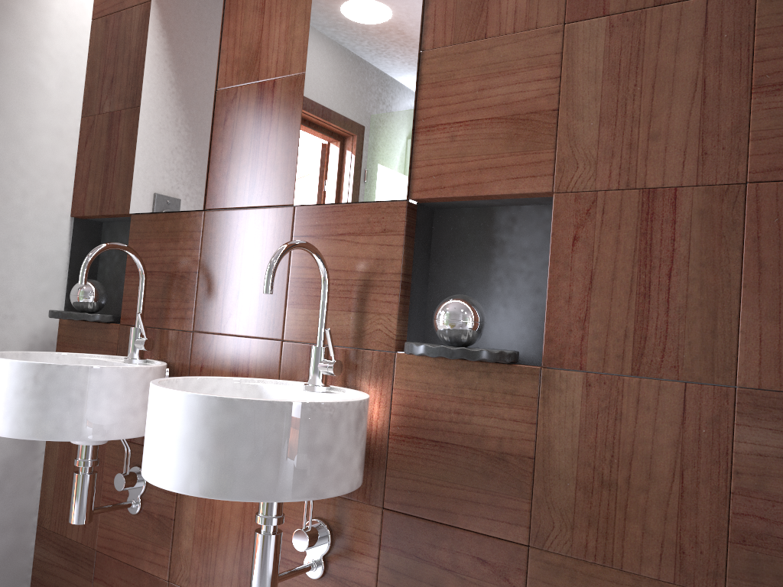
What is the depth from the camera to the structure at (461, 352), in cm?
131.7
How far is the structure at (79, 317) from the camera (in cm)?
202.2
